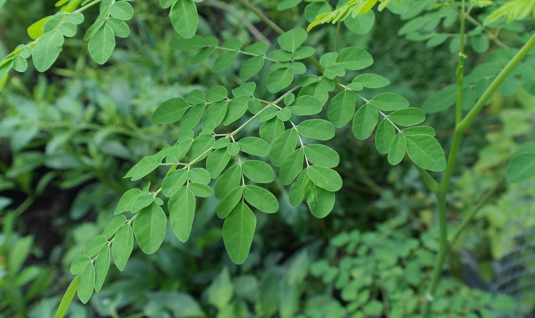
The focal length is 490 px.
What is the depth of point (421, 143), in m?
0.170
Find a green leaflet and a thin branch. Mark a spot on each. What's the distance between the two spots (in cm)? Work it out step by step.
Green leaflet: at (239, 232), depth ≈ 16.0 cm
Thin branch: at (473, 213), depth ≈ 22.9 cm
Difference in the image plane ≈ 10.6 cm
Depth difference = 22.9 - 16.0 = 6.9 cm
Straight-line distance = sqrt(difference in the image plane^2 + depth difference^2) = sqrt(10.6^2 + 6.9^2) = 12.6 cm
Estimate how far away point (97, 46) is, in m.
0.170
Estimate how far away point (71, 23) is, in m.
0.170
